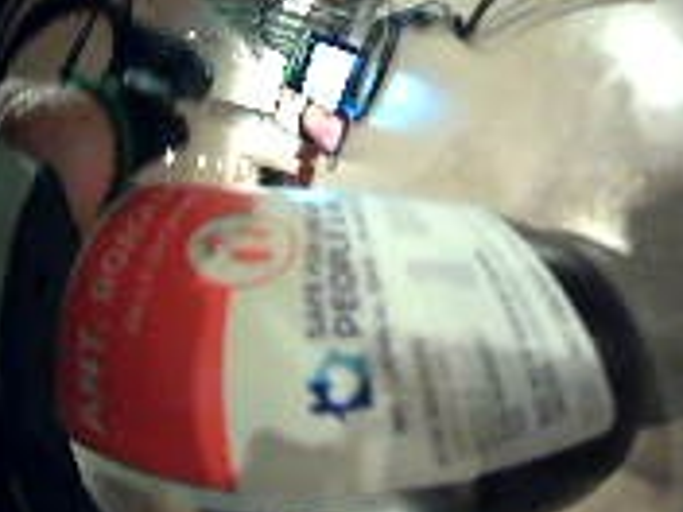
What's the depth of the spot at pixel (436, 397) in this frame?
0.045 m
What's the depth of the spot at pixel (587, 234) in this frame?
0.080 m
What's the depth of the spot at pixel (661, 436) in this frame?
0.046 m
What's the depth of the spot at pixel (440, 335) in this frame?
0.051 m
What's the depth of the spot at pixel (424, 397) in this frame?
0.046 m
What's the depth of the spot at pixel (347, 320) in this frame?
0.053 m
